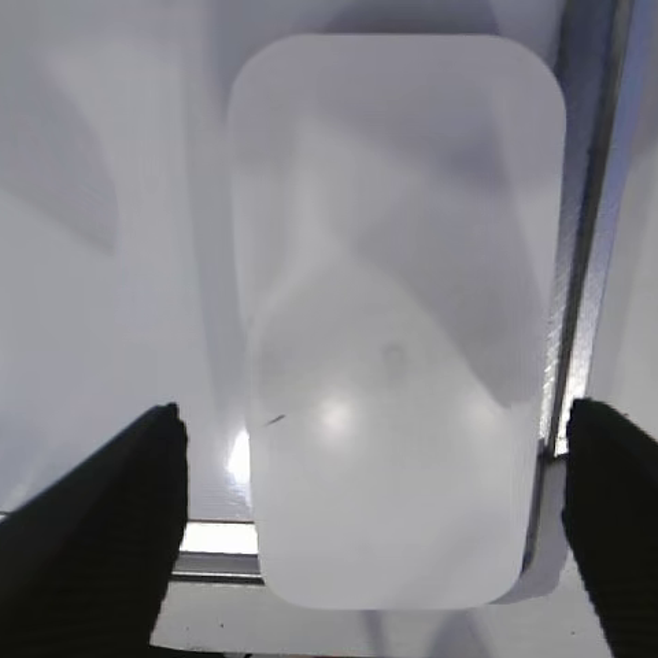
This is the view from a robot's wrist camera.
Q: From where this photo was taken, how far away is the eraser at (398,315)?
A: 129 millimeters B: 85 millimeters C: 197 millimeters D: 56 millimeters
A: A
Q: Could you tell me the width of the eraser at (398,315)?
A: 58 millimeters B: 28 millimeters
A: A
